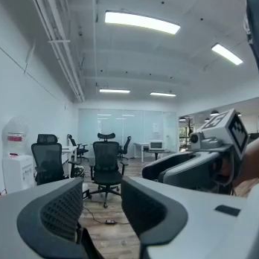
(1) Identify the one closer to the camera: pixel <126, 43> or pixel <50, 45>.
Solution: pixel <50, 45>
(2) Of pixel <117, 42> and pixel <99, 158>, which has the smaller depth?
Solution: pixel <99, 158>
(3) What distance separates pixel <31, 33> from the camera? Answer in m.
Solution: 1.07
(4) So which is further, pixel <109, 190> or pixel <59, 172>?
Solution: pixel <109, 190>
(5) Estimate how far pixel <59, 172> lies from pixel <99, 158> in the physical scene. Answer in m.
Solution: 0.80
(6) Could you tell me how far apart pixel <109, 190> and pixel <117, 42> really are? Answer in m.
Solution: 3.79
